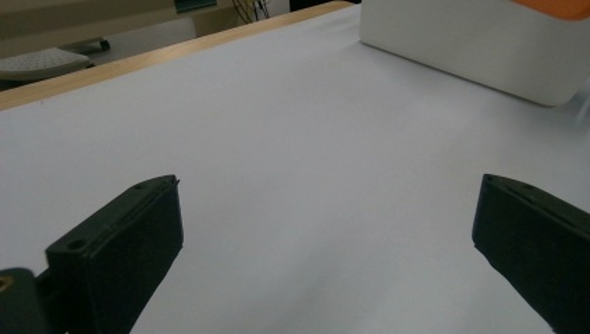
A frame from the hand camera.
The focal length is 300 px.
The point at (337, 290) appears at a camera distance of 169 millimeters.
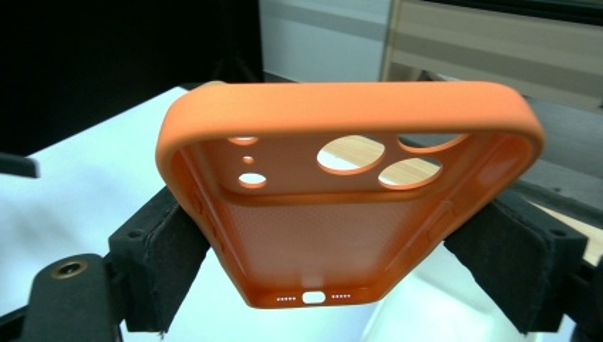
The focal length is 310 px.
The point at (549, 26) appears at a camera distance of 1020 millimeters.
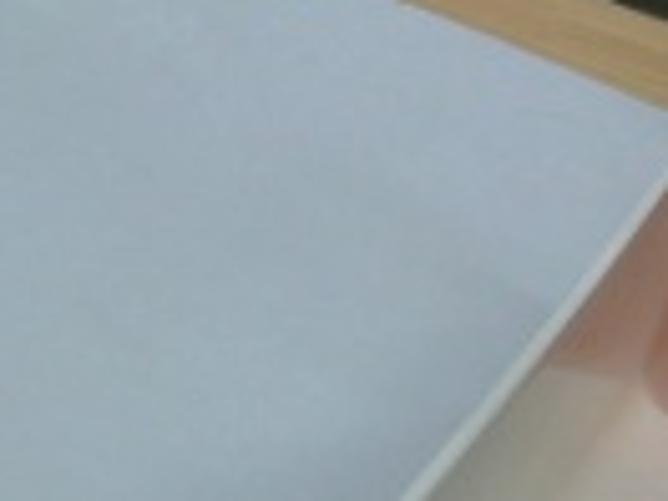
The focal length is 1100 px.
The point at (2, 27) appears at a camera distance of 434 millimeters.
